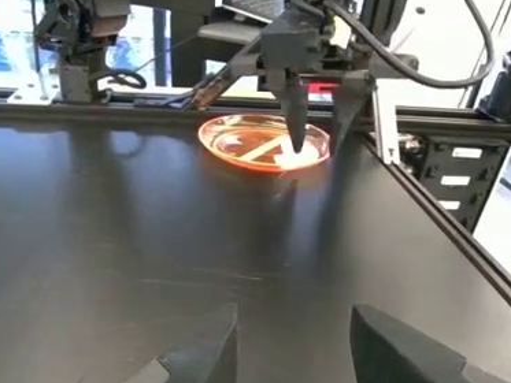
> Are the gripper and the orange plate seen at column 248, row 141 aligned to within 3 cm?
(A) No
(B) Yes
B
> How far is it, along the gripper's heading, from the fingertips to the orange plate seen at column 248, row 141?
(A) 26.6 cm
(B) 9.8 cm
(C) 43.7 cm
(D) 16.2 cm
C
